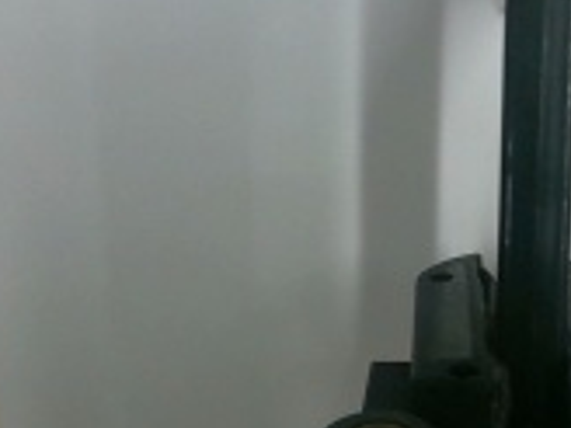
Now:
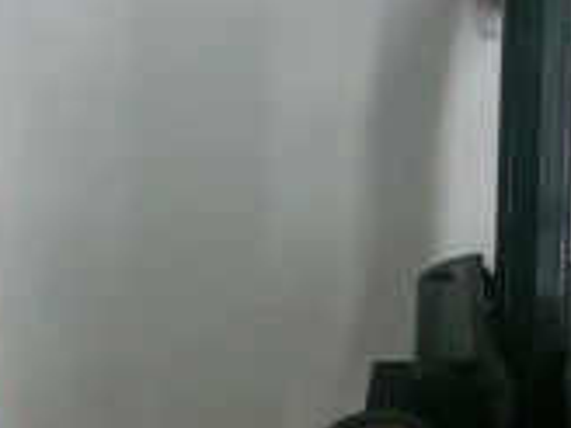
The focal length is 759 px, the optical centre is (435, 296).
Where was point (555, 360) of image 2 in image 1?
on the gripper
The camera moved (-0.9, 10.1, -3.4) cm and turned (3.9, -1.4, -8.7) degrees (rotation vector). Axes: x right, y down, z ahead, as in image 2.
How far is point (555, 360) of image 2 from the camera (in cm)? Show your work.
Match in image 1: it moves with the camera, so can't triangulate
Depth by eye ≈ 8.6 cm
